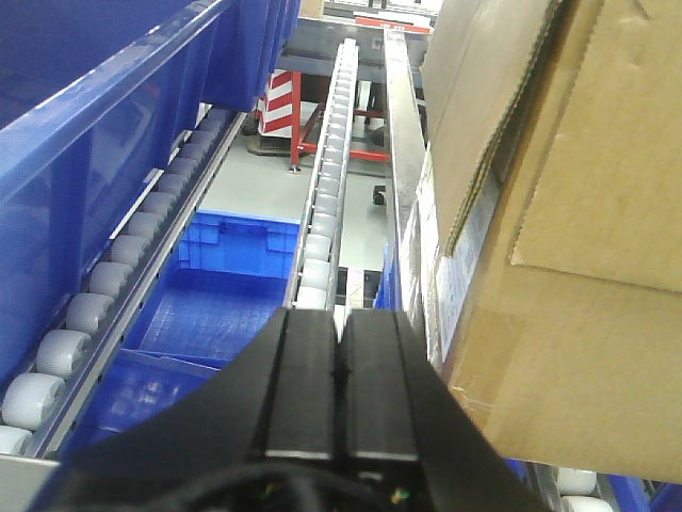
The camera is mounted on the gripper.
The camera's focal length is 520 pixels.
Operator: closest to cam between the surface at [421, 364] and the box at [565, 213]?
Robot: The surface at [421, 364]
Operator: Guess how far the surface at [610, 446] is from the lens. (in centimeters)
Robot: Around 25.6 centimeters
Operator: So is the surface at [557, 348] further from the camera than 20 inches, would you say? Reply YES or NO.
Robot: NO
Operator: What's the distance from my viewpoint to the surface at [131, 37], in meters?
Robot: Around 0.586 meters
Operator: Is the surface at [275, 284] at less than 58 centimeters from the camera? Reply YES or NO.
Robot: NO
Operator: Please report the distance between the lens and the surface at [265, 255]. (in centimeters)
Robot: Around 126.0 centimeters
